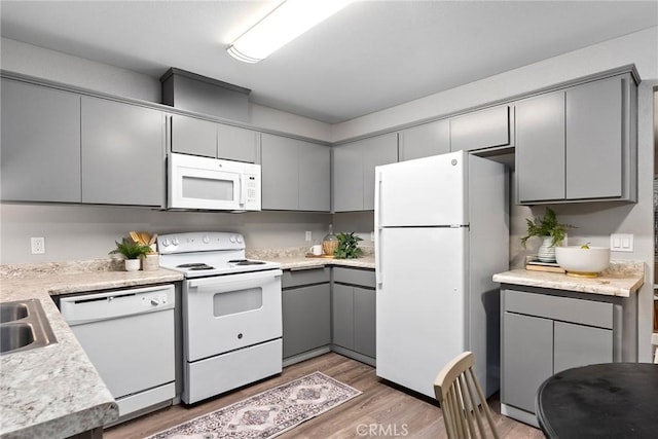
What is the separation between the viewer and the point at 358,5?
2020mm

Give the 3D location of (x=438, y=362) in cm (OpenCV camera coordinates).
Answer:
(72, 94, 241)

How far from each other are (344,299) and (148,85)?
2405 millimetres

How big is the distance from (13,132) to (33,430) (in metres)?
2.16

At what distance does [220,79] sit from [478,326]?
2691mm

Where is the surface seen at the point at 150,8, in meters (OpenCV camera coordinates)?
(-0.99, -1.17, 2.03)

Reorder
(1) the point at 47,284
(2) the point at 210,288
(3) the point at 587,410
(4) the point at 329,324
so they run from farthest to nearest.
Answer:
(4) the point at 329,324 → (2) the point at 210,288 → (1) the point at 47,284 → (3) the point at 587,410

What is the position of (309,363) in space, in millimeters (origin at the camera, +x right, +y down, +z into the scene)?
(-165, 1250, 3182)

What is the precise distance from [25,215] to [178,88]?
52.9 inches

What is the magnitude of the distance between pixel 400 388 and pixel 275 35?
255 cm

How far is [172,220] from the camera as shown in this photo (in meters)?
3.04

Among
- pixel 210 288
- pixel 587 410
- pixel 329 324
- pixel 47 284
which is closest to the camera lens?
pixel 587 410

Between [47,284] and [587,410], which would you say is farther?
[47,284]

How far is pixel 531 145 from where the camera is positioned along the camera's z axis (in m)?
2.46

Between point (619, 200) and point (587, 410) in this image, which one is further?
point (619, 200)

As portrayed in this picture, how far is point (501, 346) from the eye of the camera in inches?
90.5

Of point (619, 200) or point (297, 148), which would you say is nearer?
point (619, 200)

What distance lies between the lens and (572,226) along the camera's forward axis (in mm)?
2564

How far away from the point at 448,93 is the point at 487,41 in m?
0.82

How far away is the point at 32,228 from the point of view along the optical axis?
95.1 inches

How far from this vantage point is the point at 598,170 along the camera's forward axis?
220 centimetres

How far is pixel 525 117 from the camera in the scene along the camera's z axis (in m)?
2.49

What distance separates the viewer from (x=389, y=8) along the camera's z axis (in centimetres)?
204
